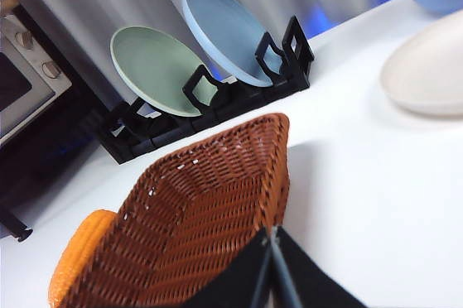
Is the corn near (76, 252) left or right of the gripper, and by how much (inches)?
8.4 inches left, roughly.
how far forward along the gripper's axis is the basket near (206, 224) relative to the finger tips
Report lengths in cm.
I'd say 23.4 centimetres.
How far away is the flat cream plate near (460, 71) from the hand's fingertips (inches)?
roughly 14.1 inches
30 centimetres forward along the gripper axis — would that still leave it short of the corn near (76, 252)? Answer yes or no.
no
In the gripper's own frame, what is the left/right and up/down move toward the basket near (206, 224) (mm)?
The gripper should go 69 millimetres left and 133 millimetres down.
